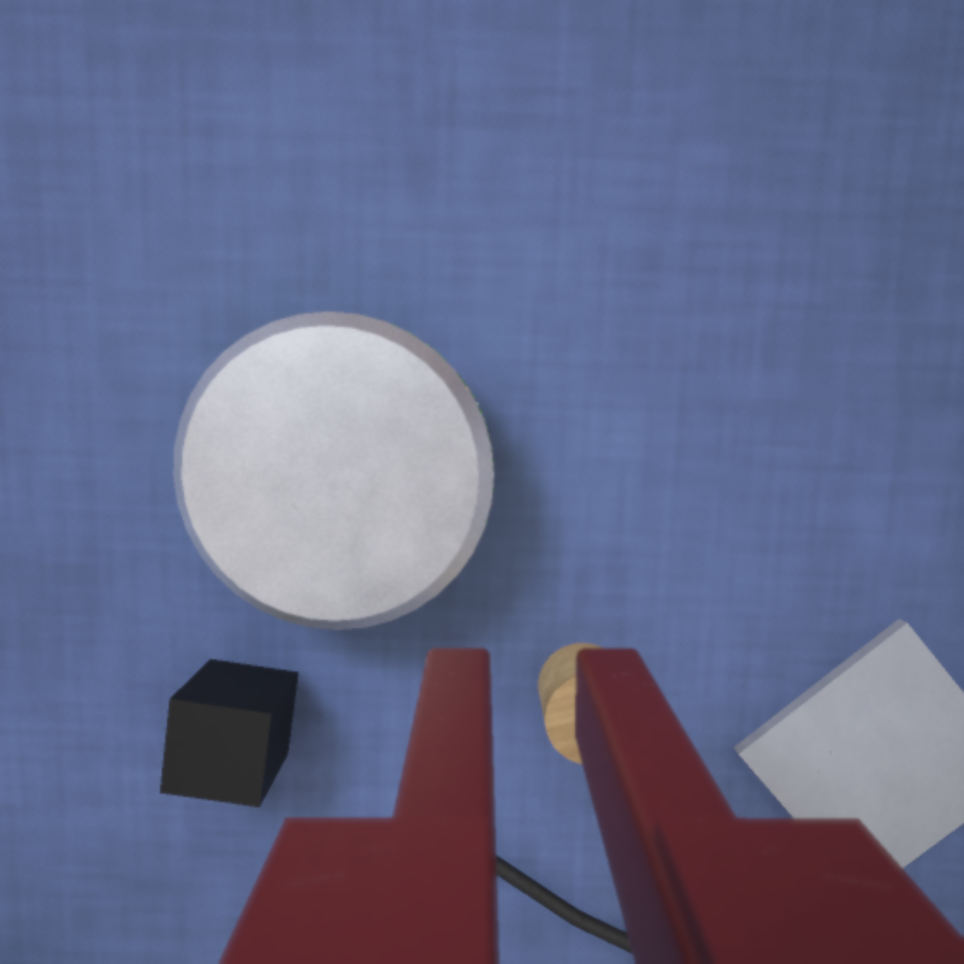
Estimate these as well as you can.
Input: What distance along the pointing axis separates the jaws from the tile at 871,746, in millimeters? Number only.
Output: 75
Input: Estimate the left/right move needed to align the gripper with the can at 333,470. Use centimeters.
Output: left by 4.9
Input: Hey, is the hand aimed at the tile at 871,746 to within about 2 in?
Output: No.
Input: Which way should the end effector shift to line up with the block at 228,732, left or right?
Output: left
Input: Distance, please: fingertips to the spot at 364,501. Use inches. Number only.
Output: 2.7
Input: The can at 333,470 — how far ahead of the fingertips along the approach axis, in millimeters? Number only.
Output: 44
